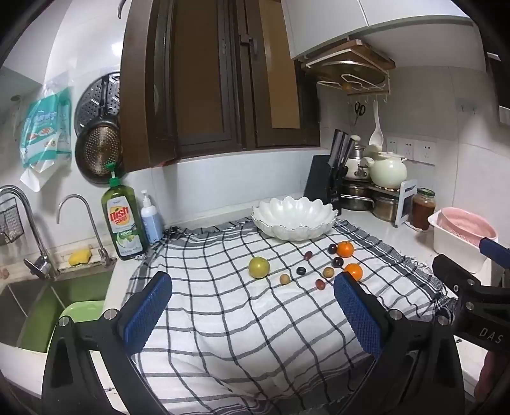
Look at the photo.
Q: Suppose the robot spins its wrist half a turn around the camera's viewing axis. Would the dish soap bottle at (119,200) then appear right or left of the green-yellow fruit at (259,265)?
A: right
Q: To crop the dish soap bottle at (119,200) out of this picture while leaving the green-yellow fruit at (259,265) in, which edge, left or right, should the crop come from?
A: left
